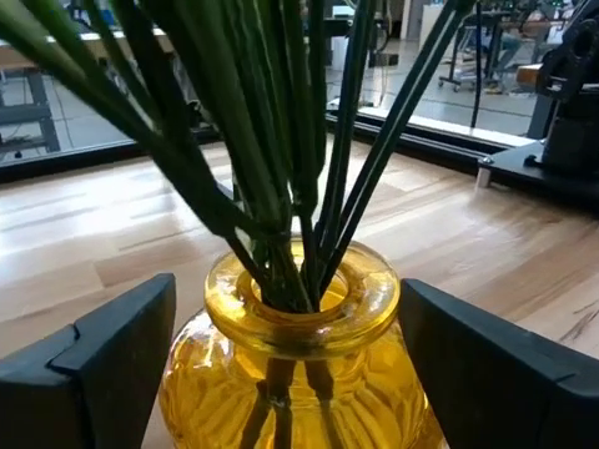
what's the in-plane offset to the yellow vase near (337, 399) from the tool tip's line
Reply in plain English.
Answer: About 0.9 centimetres right and 1.6 centimetres down.
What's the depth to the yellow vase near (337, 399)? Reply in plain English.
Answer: The yellow vase near (337, 399) sits about 9.7 centimetres away.
